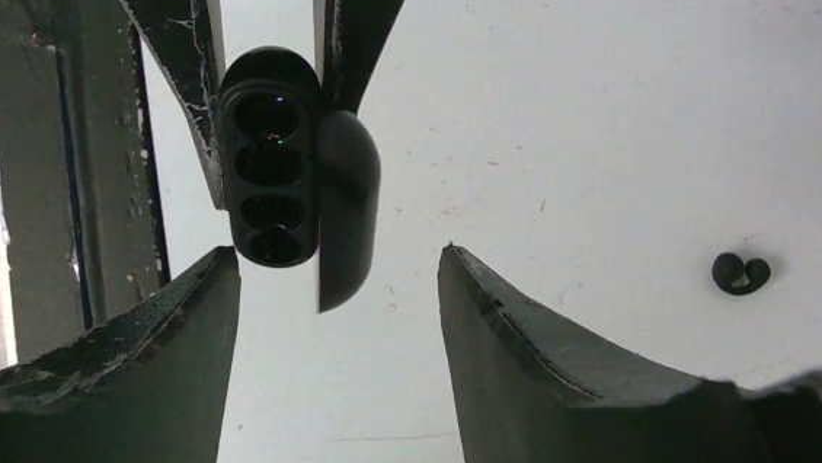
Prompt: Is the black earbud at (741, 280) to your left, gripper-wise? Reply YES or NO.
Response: NO

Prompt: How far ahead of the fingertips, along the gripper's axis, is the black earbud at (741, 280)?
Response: Around 9.3 centimeters to go.

